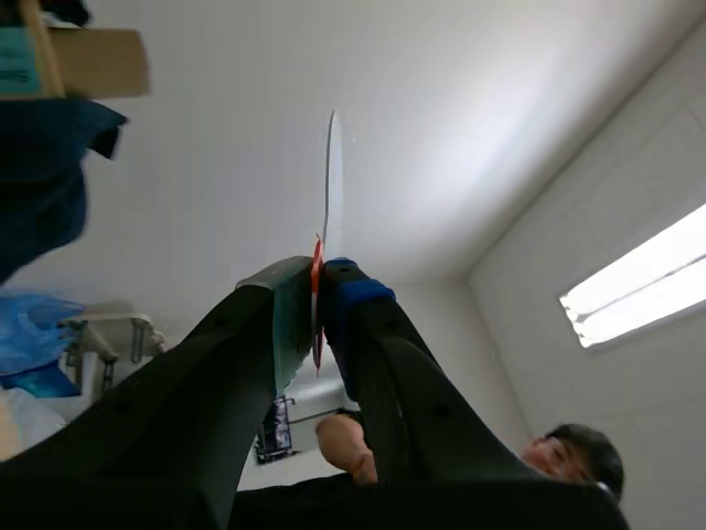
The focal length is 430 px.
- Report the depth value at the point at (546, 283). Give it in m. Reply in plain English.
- From the lens, the point at (546, 283) is about 2.04 m away.
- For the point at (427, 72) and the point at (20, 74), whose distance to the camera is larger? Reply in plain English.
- Of the point at (427, 72) and the point at (20, 74), the one farther from the camera is the point at (427, 72).
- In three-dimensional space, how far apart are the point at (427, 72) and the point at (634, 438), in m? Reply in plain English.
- The point at (427, 72) and the point at (634, 438) sit about 1.61 m from each other.
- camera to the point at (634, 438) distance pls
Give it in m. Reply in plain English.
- The camera's distance to the point at (634, 438) comes out to 1.69 m.
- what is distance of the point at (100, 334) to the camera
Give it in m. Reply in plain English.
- From where the picture was taken, the point at (100, 334) is about 1.89 m away.
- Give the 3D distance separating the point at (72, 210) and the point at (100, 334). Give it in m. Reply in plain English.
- Between the point at (72, 210) and the point at (100, 334), the distance is 1.56 m.
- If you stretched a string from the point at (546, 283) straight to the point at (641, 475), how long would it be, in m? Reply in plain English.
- Taking depth into account, the point at (546, 283) and the point at (641, 475) are 0.86 m apart.
